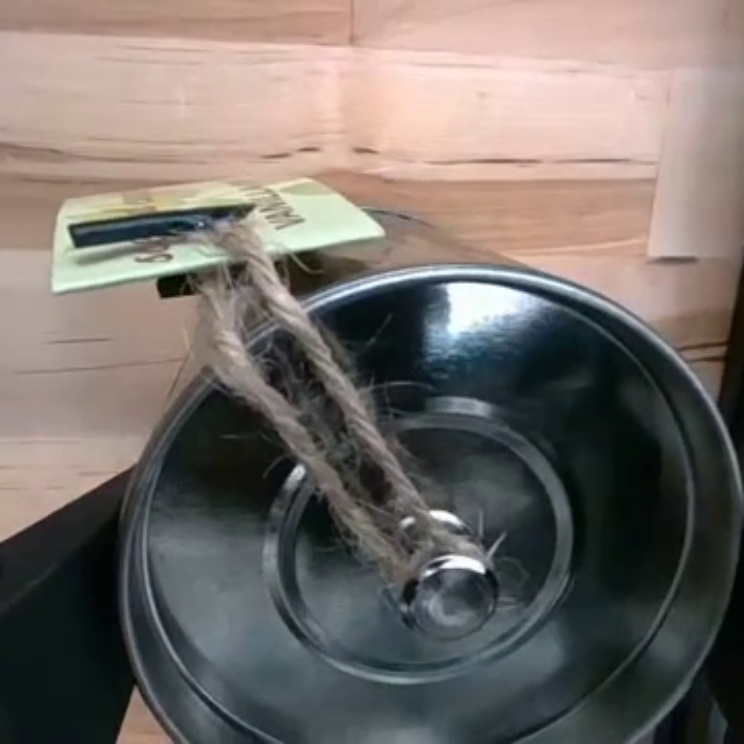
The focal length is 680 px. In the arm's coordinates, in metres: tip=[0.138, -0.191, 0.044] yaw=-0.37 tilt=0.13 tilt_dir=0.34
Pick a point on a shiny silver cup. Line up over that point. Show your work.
Shiny silver cup: at (614, 528)
Going straight down, the gripper lands at: (407, 485)
Gap right in the picture ~ 0.022 m
Gap up in the picture ~ 0.004 m
Picture right, in the arm's axes = (cos(yaw), sin(yaw)) = (cos(-0.37), sin(-0.37)) = (0.932, -0.362)
Picture up, in the arm's axes = (-sin(yaw), cos(yaw)) = (0.362, 0.932)
Move = gap right * picture right + gap up * picture up = 0.022 * (0.932, -0.362) + 0.004 * (0.362, 0.932) = (0.022, -0.004) m
Goal = tip + move = (0.138, -0.191) + (0.022, -0.004) = (0.160, -0.195) m
Distance to move = sqrt(0.022**2 + (-0.004)**2) = 0.022 m
Lined up to begin with (within 0.02 m)? 0.022 >= 0.02, so no
